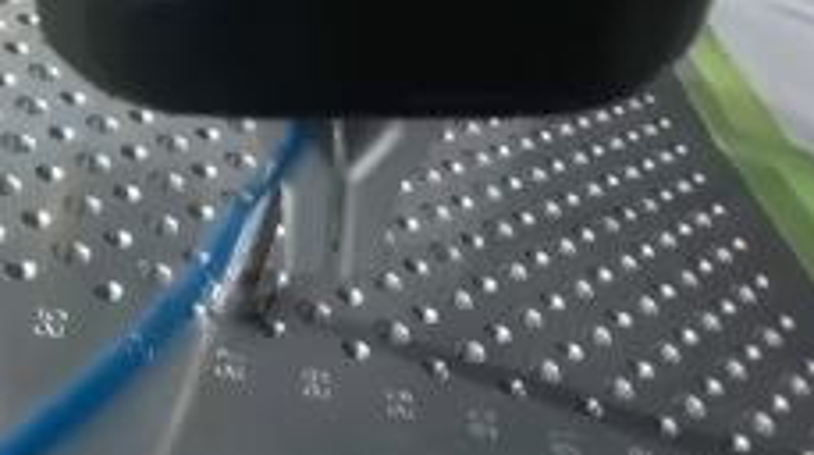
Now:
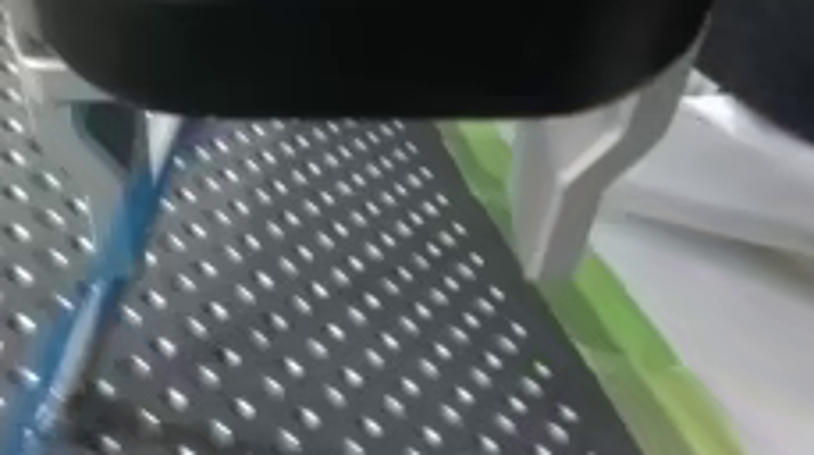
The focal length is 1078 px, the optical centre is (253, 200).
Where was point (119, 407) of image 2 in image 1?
[293, 296]
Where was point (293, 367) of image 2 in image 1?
[488, 285]
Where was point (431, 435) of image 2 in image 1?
[644, 368]
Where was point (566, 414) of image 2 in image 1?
[812, 368]
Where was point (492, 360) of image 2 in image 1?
[726, 306]
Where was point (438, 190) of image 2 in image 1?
[678, 140]
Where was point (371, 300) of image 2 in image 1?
[587, 234]
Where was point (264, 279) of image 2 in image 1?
[466, 201]
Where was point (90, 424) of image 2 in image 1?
[262, 307]
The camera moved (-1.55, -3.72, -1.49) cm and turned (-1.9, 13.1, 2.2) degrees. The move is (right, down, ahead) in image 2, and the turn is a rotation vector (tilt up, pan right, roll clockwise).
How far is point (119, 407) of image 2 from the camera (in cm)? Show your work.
In image 1: (293, 296)
Lens distortion: small
With the camera's turn undone = (293, 296) rotated by (1.9, -13.1, -2.2) degrees = (47, 264)
Parallax in y = 264 − 407 = -143 px
Pixels from centre = 264 − 200 = 64 px
Depth = (focal length × move down − pixels from centre × move ahead) ÷ parallax = (1078 × (-3.72) − 64 × (-1.49)) ÷ (-143) = (-4010.16 − (-95.36)) ÷ (-143) = -3914.8 ÷ (-143) = 27.4 cm
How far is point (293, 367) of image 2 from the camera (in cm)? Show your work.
In image 1: (488, 285)
Lens distortion: small
With the camera's turn undone = (488, 285) rotated by (1.9, -13.1, -2.2) degrees = (240, 243)
Parallax in y = 243 − 367 = -124 px
Pixels from centre = 243 − 200 = 43 px
Depth = (focal length × move down − pixels from centre × move ahead) ÷ parallax = (1078 × (-3.72) − 43 × (-1.49)) ÷ (-124) = (-4010.16 − (-64.07)) ÷ (-124) = -3946.09 ÷ (-124) = 31.8 cm
